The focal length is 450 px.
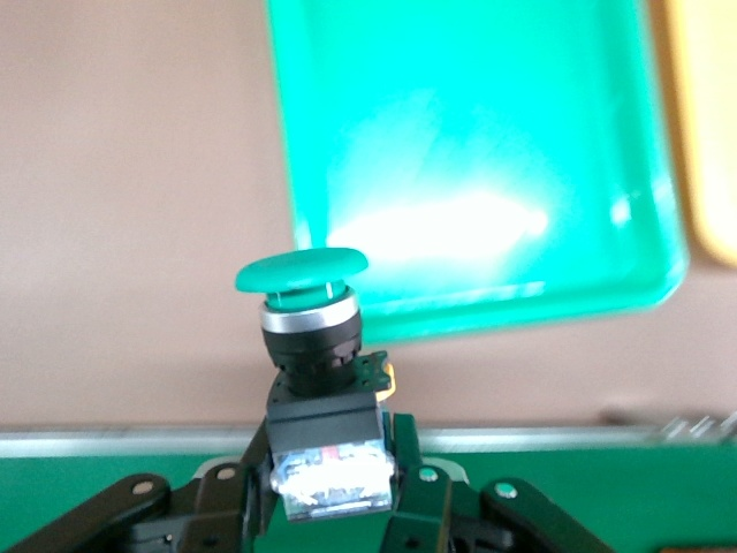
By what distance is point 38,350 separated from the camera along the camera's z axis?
32.9 centimetres

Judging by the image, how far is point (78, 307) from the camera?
329mm

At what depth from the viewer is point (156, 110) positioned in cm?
33.4

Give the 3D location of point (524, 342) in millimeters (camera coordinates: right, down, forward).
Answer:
(108, 45, 315)

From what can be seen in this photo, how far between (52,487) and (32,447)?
0.03 metres

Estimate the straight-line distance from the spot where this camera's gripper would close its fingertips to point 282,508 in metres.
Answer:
0.09

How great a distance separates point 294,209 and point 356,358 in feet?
0.62

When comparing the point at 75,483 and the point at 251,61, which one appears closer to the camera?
the point at 75,483

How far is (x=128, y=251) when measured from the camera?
0.33 metres

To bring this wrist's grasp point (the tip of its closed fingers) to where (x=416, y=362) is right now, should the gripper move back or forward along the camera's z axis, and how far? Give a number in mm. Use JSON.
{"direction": "forward", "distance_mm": 153}

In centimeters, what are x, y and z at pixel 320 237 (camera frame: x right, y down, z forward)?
(-3.5, -2.8, 31.2)

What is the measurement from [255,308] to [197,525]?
0.24m

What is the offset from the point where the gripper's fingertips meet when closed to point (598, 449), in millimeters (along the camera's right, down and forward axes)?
(134, 34, 77)

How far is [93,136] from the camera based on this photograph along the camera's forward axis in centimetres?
33.5

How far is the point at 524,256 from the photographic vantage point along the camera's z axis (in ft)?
1.04

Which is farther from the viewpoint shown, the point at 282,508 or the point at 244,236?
the point at 244,236

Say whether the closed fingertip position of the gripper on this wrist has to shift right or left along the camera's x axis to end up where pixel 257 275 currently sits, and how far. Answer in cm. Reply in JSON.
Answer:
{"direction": "left", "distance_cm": 2.1}

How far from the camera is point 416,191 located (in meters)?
0.32

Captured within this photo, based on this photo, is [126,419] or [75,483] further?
[126,419]

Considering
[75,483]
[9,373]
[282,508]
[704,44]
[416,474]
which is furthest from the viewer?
[9,373]

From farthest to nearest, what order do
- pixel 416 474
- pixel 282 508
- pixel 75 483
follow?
pixel 75 483 > pixel 282 508 > pixel 416 474

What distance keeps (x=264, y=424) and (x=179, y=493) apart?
0.04 meters

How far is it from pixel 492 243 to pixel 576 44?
0.16 m

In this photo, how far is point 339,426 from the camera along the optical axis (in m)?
0.12

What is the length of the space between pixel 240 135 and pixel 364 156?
3.71 inches

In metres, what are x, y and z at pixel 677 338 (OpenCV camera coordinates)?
(0.215, 0.042, 0.310)

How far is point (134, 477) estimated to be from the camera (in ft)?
0.36
